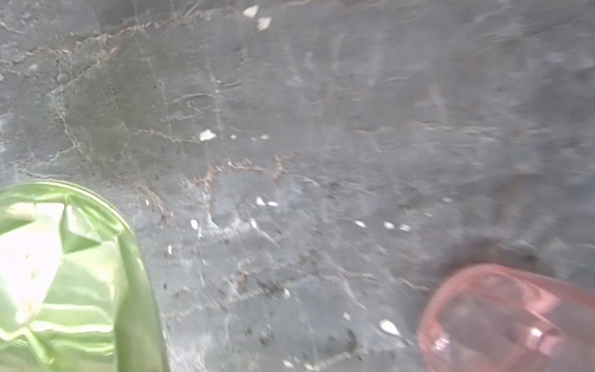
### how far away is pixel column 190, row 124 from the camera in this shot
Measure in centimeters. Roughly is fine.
20 centimeters

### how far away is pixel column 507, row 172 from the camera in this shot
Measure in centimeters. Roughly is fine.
24 centimeters

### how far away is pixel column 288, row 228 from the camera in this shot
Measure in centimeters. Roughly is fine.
22 centimeters

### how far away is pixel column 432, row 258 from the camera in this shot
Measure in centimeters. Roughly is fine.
24 centimeters

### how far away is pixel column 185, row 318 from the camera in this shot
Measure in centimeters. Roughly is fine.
21 centimeters

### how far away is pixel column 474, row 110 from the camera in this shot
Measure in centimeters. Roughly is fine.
23 centimeters

